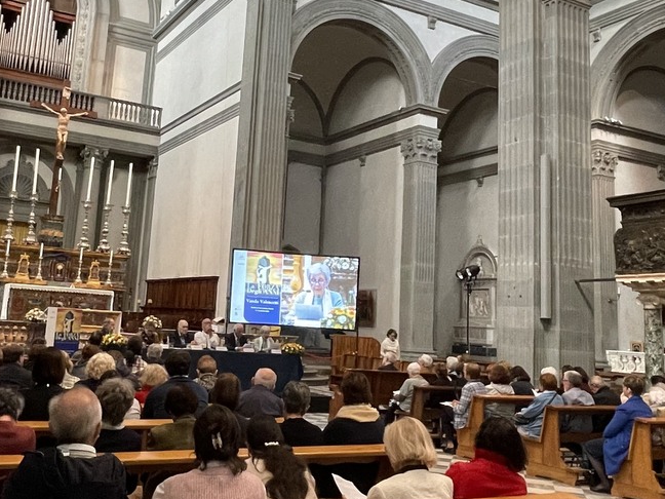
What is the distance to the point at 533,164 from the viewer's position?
10129 mm

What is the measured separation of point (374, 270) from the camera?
19208 mm

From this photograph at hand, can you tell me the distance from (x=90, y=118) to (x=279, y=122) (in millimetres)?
5880

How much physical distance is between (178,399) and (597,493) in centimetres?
470

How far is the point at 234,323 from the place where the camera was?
45.4ft

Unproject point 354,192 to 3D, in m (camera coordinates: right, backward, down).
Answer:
(0.59, -20.67, -1.55)

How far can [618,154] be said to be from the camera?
18270 mm

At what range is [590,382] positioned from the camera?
8943 mm

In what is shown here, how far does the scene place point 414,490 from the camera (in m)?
3.19

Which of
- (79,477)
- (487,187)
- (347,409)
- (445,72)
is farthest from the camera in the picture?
(487,187)

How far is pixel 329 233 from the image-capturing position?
21.5m

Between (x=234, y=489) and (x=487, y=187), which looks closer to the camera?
(x=234, y=489)

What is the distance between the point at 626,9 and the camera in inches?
690

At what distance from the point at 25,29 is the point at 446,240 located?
13102 mm

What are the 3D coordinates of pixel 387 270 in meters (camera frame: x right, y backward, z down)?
(1.31, -18.65, 0.49)

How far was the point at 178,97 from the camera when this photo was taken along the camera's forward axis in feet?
62.6

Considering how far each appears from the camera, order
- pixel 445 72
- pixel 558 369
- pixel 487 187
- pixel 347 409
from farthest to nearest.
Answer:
pixel 487 187 > pixel 445 72 > pixel 558 369 > pixel 347 409

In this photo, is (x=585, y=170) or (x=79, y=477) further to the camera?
(x=585, y=170)

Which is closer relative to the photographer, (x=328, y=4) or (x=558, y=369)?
(x=558, y=369)

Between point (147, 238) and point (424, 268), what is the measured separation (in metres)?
7.13

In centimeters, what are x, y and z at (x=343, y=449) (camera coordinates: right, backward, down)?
(5, -430, 109)

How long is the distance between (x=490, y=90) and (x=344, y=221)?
5.75 metres

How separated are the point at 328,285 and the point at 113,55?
10.7m
